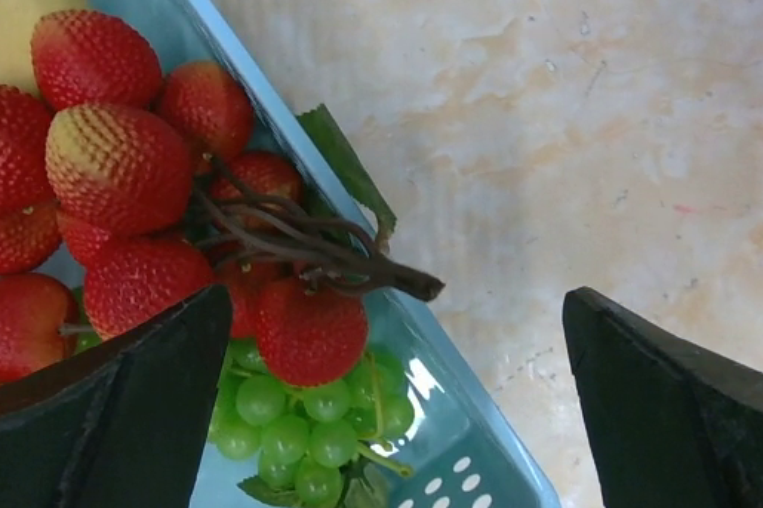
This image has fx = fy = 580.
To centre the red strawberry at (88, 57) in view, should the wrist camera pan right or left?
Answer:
left
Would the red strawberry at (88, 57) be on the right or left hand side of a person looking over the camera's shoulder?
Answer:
left
